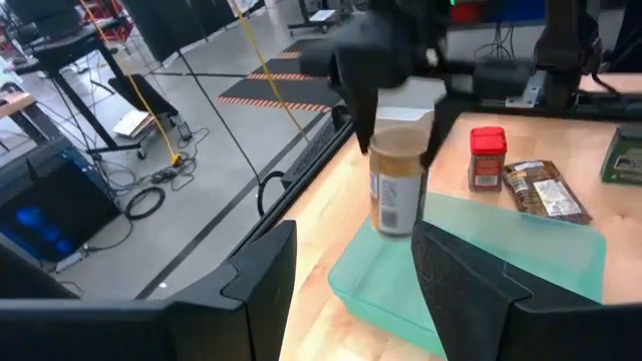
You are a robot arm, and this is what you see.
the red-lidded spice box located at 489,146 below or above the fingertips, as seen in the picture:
above
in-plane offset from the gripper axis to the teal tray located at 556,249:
26.6 centimetres to the right; 14.9 centimetres down
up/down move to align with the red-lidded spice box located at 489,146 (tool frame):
5.3 centimetres down
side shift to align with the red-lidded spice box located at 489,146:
22.5 centimetres to the right
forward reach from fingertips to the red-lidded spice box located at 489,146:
35.8 centimetres
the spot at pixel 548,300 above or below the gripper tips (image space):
below
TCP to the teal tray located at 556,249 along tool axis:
23.8 centimetres
